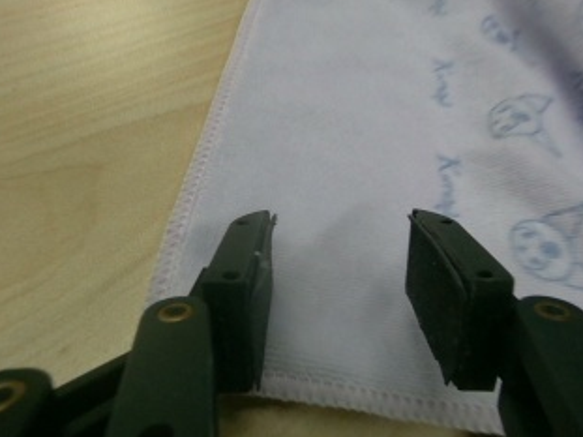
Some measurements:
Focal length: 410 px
Input: what depth is the surface at (171,36) at
Answer in centimetres.
Output: 15.8cm.
Input: What is the distance between the surface at (62,190) and the surface at (312,59), measured point to point in centimetres?
Output: 10.2cm.
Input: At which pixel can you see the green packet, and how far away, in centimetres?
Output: I'd need a view that shows the green packet, and this one doesn't.
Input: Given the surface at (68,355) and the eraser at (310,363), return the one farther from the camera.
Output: I'd need a view that shows the eraser, and this one doesn't.
